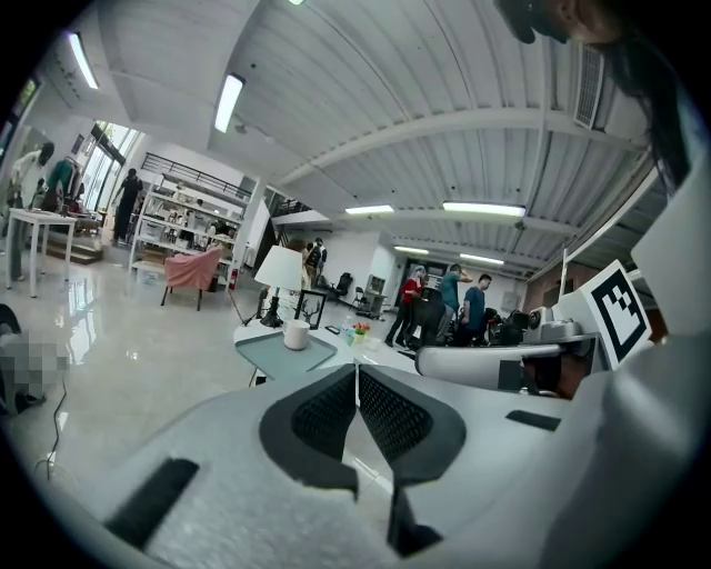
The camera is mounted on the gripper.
Operator: Measure the straight-line distance from point [422, 168] to the lamp located at [279, 270].
Robot: Roughly 2.63 m.
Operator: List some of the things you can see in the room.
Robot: Table lamp, tray, mug, chair, shelves, people, ceiling lights
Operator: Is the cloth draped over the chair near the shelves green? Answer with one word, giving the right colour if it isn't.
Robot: Pink
Operator: Please determine how far apart point [371, 152] and point [223, 299] are.
Robot: Roughly 3.40 m.
Operator: The lamp located at [279, 270] or point [368, 312]: which one is farther away from the camera?
Robot: Point [368, 312].
Operator: Point [444, 390] to point [238, 378], how far?
Robot: Roughly 1.51 m.
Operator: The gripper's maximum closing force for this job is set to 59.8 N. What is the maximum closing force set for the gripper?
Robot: 59.8 N
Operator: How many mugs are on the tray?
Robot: There is one mug on the tray.
